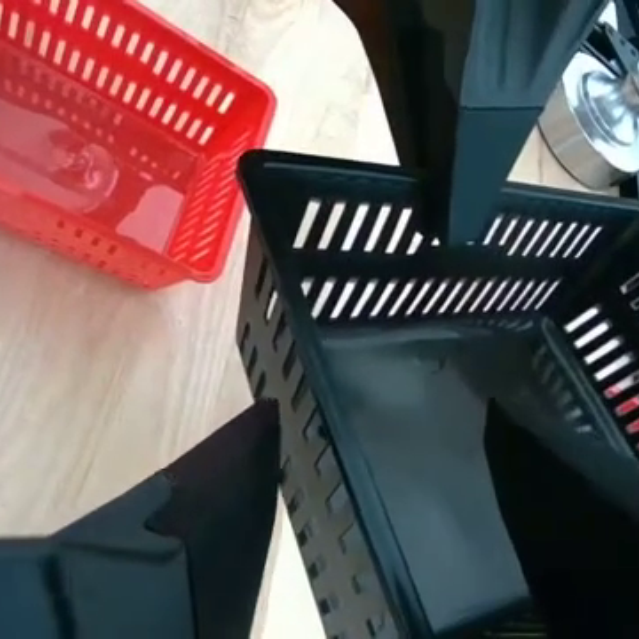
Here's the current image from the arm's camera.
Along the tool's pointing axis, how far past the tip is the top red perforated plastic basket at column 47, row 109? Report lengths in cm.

19.7 cm

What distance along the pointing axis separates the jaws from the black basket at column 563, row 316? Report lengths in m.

0.111 m

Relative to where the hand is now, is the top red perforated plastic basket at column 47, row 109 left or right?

Left

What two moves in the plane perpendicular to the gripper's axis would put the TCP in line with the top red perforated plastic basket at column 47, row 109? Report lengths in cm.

14.4 cm left and 5.7 cm up

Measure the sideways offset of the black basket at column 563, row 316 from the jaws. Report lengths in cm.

8.0 cm right

